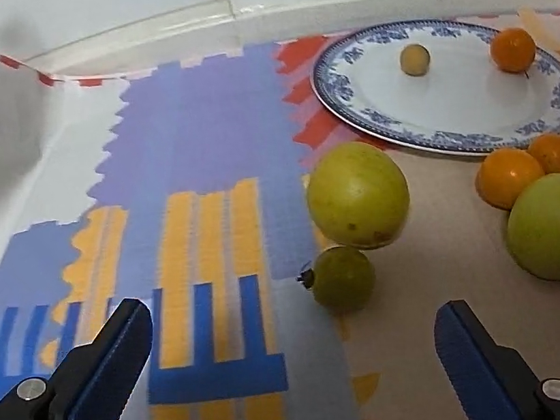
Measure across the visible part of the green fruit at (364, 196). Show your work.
True size ≈ 4.8 cm
Edges: (308, 181), (408, 209)
Size in pixels = sqrt((408 - 308)^2 + (209 - 181)^2) = 104 px
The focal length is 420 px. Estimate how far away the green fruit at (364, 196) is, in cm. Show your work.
Depth = focal length * true size / size in pixels = 420 * 4.8 / 104 = 19.4 cm
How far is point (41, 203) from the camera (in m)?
0.277
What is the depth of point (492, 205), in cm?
21.0
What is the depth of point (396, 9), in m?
0.386
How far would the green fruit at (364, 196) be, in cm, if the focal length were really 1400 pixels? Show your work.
Depth = focal length * true size / size in pixels = 1400 * 4.8 / 104 = 64.6 cm
